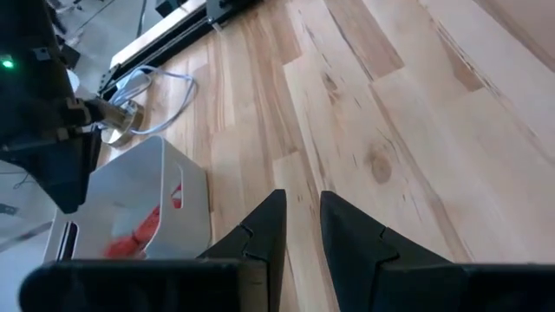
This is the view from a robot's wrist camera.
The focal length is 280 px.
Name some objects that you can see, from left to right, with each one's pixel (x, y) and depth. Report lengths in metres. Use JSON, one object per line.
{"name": "white plastic bin", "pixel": [124, 191], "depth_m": 0.398}
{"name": "red cloth", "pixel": [131, 246], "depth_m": 0.375}

